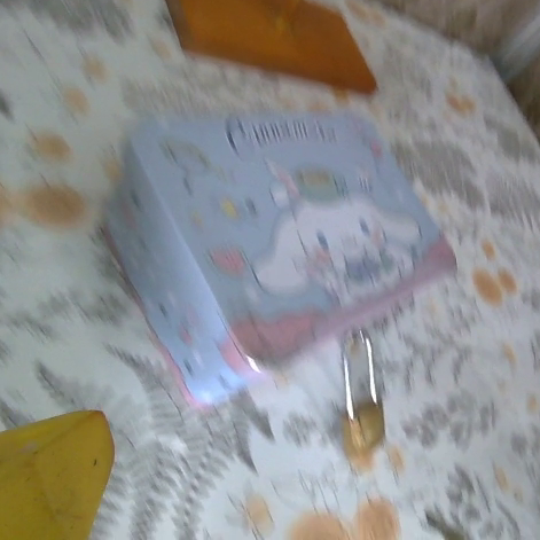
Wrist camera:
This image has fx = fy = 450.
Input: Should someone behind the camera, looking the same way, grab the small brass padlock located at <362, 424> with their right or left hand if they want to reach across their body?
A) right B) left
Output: B) left
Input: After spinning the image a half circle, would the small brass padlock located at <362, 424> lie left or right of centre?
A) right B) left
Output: B) left
